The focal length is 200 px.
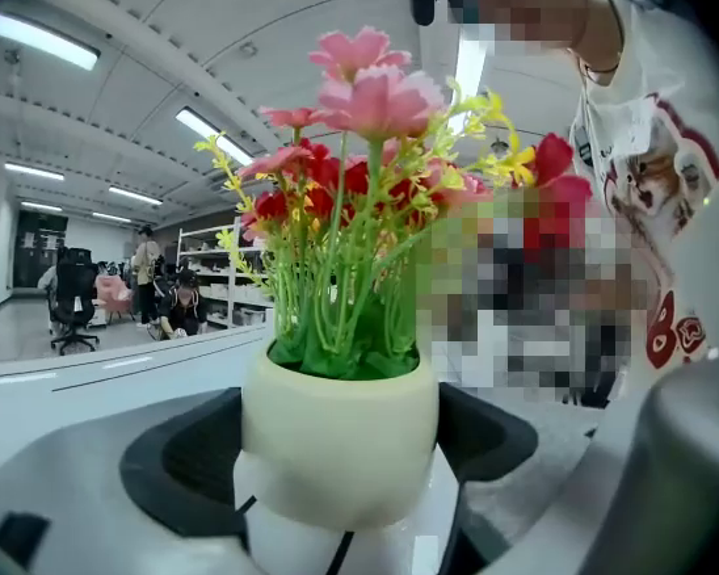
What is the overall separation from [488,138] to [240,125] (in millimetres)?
3055

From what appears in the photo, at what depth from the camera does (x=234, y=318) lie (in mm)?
2997

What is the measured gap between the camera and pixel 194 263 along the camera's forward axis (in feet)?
11.563

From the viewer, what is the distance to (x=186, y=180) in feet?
9.292

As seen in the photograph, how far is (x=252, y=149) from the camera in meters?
2.434

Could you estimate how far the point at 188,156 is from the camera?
2304 millimetres

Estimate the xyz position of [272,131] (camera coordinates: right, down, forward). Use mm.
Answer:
(-1124, -2118, 2130)

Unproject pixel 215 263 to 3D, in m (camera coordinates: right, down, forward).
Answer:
(-2.845, -0.502, 3.364)

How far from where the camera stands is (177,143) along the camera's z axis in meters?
1.922

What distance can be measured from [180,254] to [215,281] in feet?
4.547

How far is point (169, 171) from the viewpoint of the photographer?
8.016ft

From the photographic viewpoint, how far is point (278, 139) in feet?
7.505

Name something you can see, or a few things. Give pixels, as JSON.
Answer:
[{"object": "cream flower pot", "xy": [339, 437]}]
